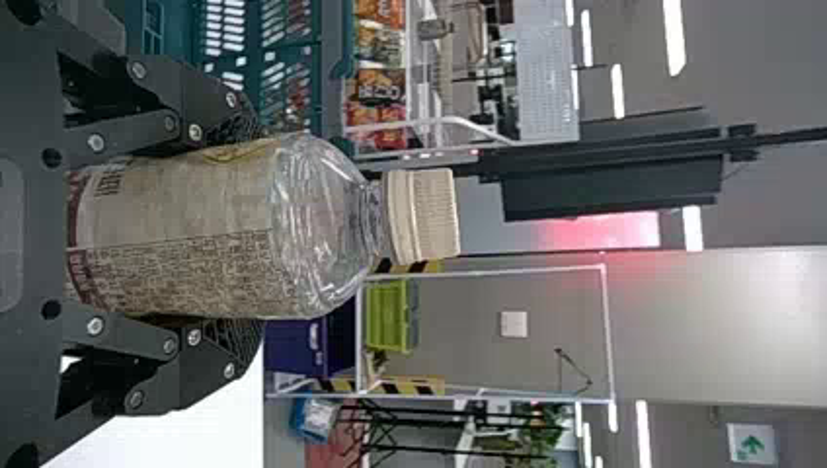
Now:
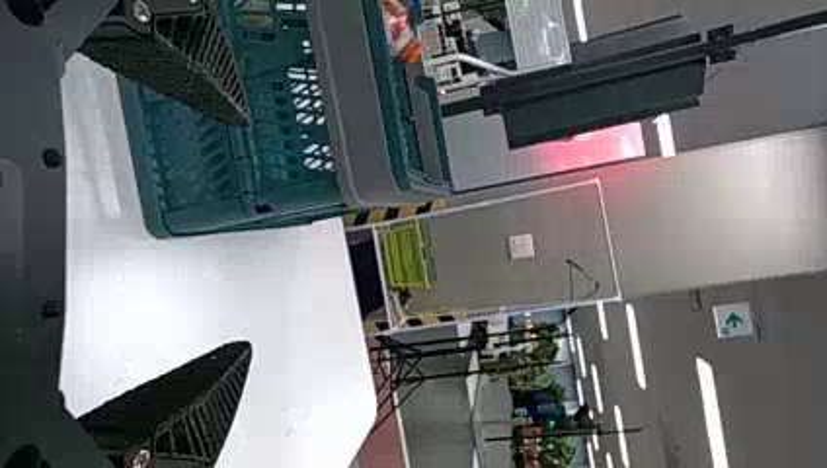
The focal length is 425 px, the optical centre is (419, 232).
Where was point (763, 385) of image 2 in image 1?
out of view
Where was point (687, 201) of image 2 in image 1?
[701, 304]
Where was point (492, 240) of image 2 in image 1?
[484, 313]
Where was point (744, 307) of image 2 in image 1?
[767, 431]
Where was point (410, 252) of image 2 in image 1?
[392, 312]
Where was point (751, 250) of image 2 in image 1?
[772, 372]
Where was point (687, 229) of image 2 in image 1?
[698, 335]
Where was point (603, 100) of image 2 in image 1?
[609, 184]
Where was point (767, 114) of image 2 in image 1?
[800, 222]
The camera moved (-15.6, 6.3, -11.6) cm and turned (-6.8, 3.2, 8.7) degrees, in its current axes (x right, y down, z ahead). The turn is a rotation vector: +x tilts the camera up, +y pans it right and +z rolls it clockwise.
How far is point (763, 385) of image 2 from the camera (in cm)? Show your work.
Match in image 1: out of view, so can't triangulate
Estimated depth ≈ 299.5 cm
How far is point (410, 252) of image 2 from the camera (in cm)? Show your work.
Match in image 1: (392, 312)
Lens distortion: small
With the camera's turn undone = (392, 312) rotated by (6.8, -3.2, -8.7) degrees = (377, 266)
Disparity in x = 377 − 410 = -33 px
Pixels from centre = 377 − 419 = -42 px
Depth = (focal length × move right − pixels from centre × move ahead) ÷ disparity = (425 × (-15.6) − (-42) × (-11.6)) ÷ (-33) = (-6630 − 487.2) ÷ (-33) = -7117.2 ÷ (-33) = 215.7 cm
